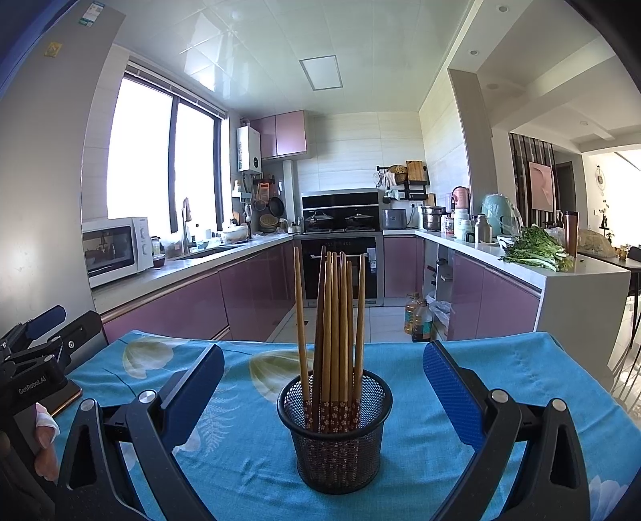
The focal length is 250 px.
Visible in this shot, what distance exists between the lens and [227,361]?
37.8cm

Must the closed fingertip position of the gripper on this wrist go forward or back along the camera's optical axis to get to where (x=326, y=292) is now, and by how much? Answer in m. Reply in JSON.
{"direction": "forward", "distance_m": 0.101}

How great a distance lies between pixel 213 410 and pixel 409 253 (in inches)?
93.69

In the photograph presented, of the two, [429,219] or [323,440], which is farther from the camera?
[429,219]

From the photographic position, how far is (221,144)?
7.254 ft

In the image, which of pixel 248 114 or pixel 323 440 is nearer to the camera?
pixel 323 440

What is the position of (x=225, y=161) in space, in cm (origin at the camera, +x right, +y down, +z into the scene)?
(-101.3, -122.4, 225.0)

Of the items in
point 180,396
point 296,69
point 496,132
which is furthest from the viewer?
point 496,132

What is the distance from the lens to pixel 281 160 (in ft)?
9.21

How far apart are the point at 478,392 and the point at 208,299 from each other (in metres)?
1.21

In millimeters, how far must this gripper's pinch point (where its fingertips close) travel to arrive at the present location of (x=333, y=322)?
92

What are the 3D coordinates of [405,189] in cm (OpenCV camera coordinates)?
(101.0, -106.0, 271.4)

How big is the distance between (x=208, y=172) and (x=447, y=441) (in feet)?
8.77

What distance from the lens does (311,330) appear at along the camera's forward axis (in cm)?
214.2

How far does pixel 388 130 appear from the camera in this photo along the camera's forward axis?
259.6 centimetres

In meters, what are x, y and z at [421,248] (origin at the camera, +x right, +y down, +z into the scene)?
(0.977, -0.286, 2.273)

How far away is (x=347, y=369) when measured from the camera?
202mm

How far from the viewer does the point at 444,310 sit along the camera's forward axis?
5.058 feet

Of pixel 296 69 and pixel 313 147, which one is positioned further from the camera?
pixel 313 147

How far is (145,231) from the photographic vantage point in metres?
0.89

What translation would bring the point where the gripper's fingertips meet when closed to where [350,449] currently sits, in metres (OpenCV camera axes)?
(0.019, 0.086, 0.015)

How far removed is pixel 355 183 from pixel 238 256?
195.8 centimetres

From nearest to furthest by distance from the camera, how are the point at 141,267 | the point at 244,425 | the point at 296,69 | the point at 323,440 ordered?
the point at 323,440, the point at 244,425, the point at 141,267, the point at 296,69

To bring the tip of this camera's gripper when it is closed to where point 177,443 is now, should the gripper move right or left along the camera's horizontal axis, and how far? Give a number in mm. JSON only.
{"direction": "left", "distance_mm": 50}

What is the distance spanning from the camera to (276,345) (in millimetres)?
422

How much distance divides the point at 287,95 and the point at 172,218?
5.564 feet

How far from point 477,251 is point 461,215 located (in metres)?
0.84
